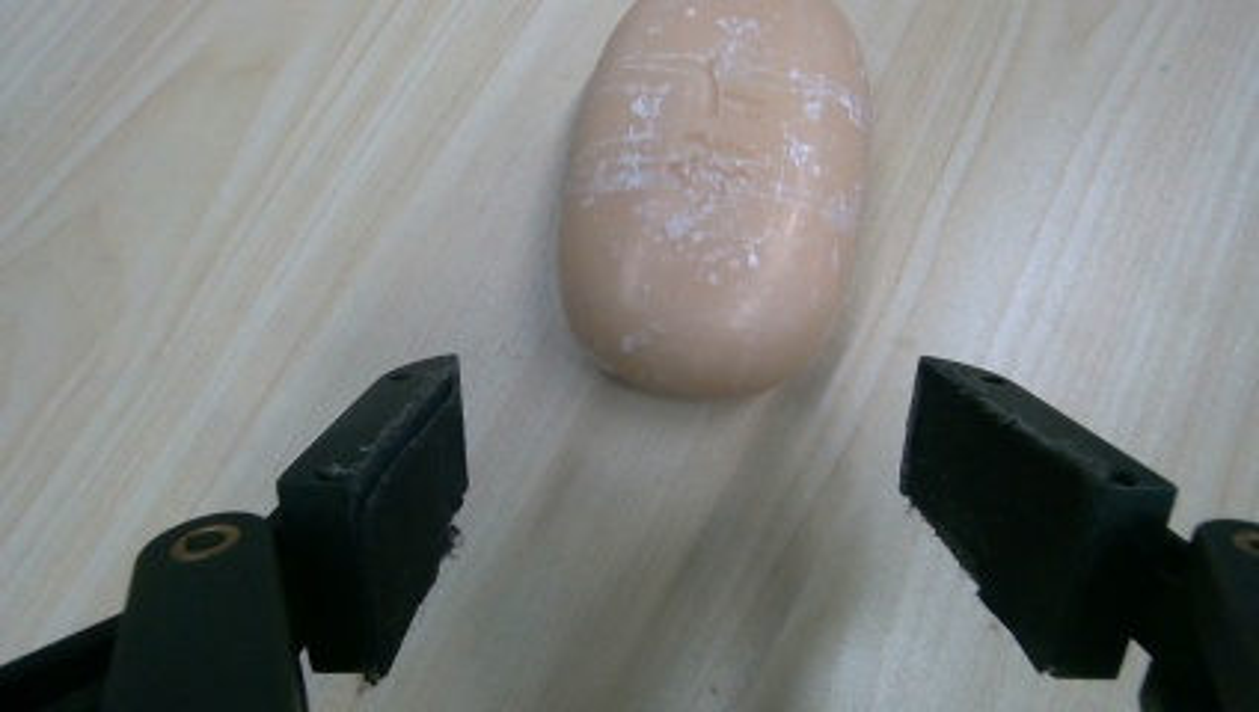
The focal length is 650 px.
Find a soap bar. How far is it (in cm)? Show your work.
Location: (714, 185)
Endpoints: (565, 198), (859, 198)
Span in the image = 859 - 565 = 294 px
Physical span ≈ 5.6 cm
Depth = focal length · physical span / span in the image = 650 · 5.6 / 294 = 12.4 cm
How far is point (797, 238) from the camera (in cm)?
11.5
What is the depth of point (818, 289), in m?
0.12
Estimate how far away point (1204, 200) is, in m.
0.14
